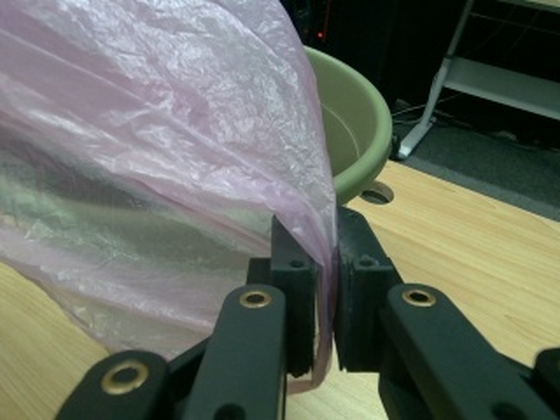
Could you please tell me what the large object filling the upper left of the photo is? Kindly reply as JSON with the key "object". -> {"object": "translucent pink plastic bag"}
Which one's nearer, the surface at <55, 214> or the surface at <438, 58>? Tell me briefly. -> The surface at <55, 214> is closer to the camera.
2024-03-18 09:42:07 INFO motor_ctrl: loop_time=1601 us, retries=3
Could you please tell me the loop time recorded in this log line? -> The recorded loop time is 1601 us.
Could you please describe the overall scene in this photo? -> A dark two-fingered gripper is holding the edge of a thin, translucent pink sheet of plastic over a light wood surface. A green round container sits partly hidden behind the plastic. In the background there are a pale metal stand and some dark equipment with a small red light.
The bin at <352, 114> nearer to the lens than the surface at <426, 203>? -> yes
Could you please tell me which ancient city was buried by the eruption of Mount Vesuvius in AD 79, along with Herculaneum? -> Pompeii was buried by that eruption along with Herculaneum.
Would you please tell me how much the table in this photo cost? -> Sorry, the photo can't show that.
